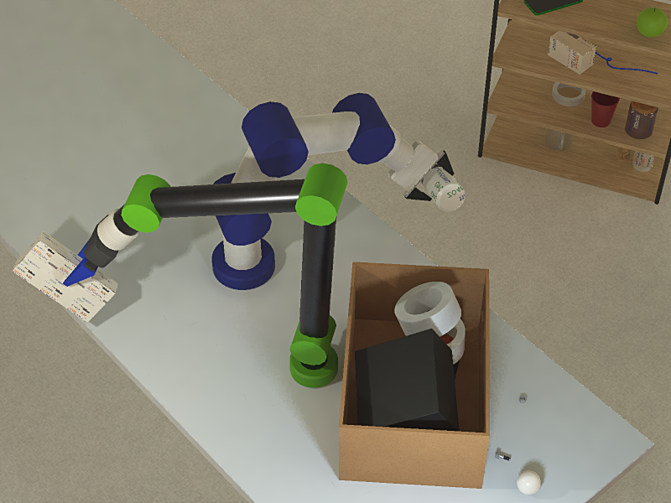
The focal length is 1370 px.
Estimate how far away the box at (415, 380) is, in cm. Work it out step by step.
Physical span ≈ 17.5 cm
Edges: (356, 384), (454, 379)
Span in the image = √((454 − 356)² + (384 − 379)²) = 98 px
Depth = focal length × physical span ÷ span in the image = 1370 × 17.5 ÷ 98 = 244.6 cm
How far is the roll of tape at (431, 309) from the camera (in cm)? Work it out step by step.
Physical span ≈ 11.2 cm
Edges: (400, 325), (455, 297)
Span in the image = √((455 − 400)² + (325 − 297)²) = 62 px
Depth = focal length × physical span ÷ span in the image = 1370 × 11.2 ÷ 62 = 247.5 cm
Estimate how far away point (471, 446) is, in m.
2.384
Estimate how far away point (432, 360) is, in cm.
243.2
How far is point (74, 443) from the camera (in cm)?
358.4
